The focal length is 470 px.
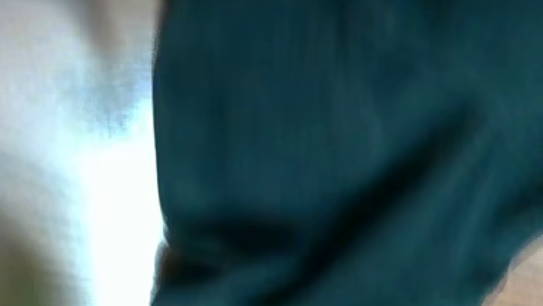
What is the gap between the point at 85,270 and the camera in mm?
176

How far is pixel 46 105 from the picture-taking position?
146 mm

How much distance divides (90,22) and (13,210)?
0.240 feet

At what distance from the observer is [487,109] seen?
0.563 ft

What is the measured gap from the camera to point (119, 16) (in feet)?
0.453

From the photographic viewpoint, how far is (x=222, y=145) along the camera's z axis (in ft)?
0.528

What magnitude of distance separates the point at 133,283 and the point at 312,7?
0.123m

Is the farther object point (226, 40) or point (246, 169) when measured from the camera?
point (246, 169)

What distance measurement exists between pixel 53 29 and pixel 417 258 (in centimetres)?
16.0

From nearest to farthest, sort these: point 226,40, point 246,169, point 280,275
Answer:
point 226,40, point 246,169, point 280,275

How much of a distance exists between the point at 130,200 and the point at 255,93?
59 mm

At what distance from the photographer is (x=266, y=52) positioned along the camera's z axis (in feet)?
0.489

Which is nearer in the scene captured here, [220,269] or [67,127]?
[67,127]

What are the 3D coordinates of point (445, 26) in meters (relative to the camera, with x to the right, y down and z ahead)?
(0.056, -0.041, 0.154)

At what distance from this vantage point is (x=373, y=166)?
0.569ft

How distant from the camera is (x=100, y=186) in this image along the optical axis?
0.161 metres

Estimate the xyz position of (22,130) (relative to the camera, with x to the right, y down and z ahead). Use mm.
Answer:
(-81, -7, 149)

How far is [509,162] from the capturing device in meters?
0.185

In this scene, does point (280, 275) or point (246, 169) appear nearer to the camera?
point (246, 169)

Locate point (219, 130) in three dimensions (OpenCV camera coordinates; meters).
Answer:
(-0.018, -0.007, 0.159)

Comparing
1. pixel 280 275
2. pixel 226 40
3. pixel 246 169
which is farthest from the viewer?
pixel 280 275

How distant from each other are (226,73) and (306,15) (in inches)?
1.21
